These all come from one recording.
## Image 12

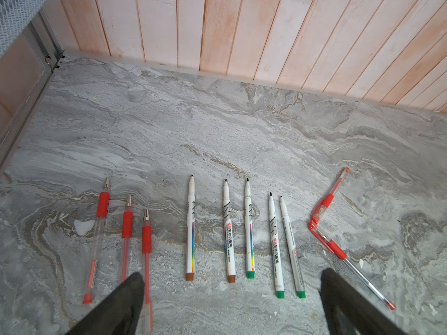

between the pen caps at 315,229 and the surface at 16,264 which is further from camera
The pen caps at 315,229.
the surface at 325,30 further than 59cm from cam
No.
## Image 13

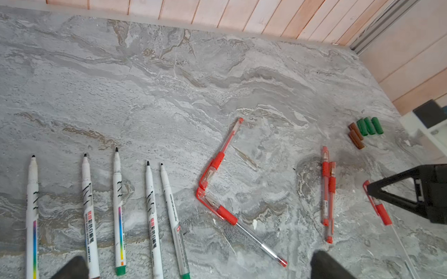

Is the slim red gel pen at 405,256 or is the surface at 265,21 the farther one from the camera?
The surface at 265,21.
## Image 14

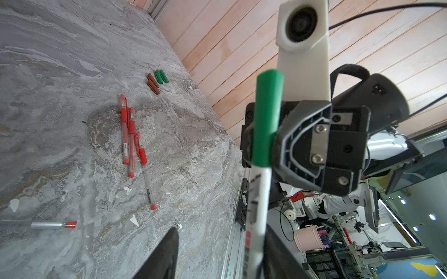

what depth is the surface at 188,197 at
36.6cm.
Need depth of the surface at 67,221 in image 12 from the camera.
23.0cm.
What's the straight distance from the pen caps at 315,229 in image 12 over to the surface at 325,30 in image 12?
40.0cm.
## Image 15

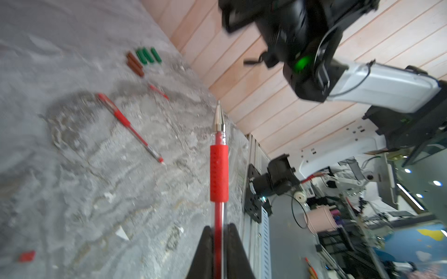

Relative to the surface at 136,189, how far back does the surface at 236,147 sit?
33.6cm.
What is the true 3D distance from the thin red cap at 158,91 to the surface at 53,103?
20.7cm.
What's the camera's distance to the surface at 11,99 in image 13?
25.6cm.
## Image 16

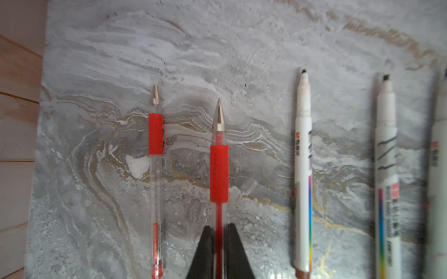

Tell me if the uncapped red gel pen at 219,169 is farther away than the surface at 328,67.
No.
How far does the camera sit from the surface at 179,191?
12.2cm.
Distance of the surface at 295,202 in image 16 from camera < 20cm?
Yes.
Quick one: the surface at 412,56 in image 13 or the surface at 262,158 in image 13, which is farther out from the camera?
The surface at 412,56 in image 13.
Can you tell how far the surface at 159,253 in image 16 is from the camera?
11.5cm.
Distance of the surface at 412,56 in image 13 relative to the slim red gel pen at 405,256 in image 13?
56.5cm.
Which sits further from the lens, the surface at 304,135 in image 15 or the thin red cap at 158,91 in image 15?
The surface at 304,135 in image 15.
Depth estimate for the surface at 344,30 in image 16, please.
11.4cm.
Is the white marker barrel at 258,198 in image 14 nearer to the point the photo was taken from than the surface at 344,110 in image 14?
Yes.
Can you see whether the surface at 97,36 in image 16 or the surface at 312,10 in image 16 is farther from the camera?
The surface at 97,36 in image 16.
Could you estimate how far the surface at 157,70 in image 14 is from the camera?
47.6cm.
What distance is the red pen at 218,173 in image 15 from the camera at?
8.6cm.
